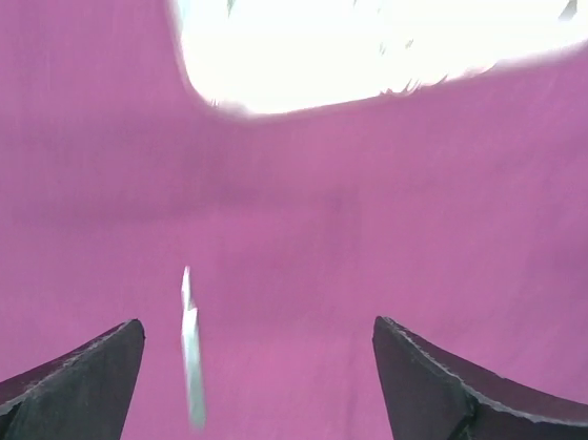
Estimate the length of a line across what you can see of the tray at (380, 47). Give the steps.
Real size ≈ 21.3 cm
Opposite edges: (182, 57), (555, 57)
Apparent size = 555 − 182 = 373 px
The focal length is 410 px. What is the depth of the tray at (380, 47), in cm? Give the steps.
Distance = focal length × real size ÷ apparent size = 410 × 21.3 ÷ 373 = 23.4 cm
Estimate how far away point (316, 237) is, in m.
0.264
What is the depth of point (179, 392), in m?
0.298
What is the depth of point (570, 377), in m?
0.317
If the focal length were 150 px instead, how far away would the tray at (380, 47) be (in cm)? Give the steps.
Distance = focal length × real size ÷ apparent size = 150 × 21.3 ÷ 373 = 8.6 cm
